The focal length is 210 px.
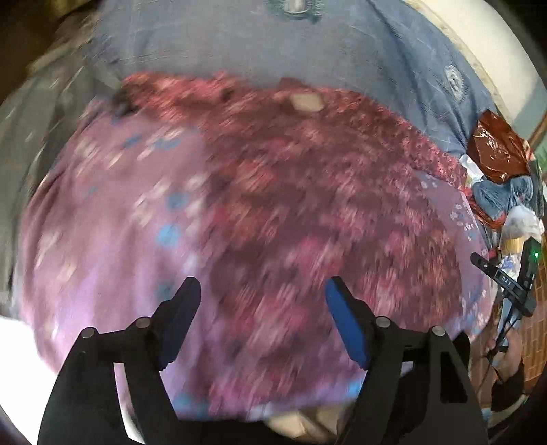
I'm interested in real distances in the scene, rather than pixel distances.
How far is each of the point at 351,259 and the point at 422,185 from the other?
327mm

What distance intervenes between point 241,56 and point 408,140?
0.480 meters

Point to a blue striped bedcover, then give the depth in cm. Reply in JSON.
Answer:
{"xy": [307, 45], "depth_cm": 32.2}

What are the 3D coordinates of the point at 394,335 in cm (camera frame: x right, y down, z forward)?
(4.9, 4.2, 6.1)

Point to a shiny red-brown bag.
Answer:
[495, 147]

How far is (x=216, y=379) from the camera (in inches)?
5.80

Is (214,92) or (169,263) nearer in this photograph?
(169,263)

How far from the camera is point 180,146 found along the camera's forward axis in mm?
260

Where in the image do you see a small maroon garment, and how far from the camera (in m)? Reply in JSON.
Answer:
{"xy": [307, 192], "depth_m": 0.269}

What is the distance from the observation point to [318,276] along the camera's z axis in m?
0.220

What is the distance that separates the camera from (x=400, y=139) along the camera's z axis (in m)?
0.454

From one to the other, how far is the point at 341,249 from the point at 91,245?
0.953 ft

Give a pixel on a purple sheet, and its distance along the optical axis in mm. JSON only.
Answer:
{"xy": [102, 240], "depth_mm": 178}

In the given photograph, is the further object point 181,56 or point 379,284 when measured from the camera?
point 181,56

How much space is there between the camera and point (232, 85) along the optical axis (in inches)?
13.21

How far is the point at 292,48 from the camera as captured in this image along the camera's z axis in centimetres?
32.9

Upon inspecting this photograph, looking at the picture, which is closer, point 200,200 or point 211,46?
point 200,200

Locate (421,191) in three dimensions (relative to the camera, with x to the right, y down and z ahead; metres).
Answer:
(0.331, -0.068, 0.350)

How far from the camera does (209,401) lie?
0.133 metres

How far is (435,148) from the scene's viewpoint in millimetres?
460

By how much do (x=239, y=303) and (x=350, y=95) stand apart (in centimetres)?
47.7
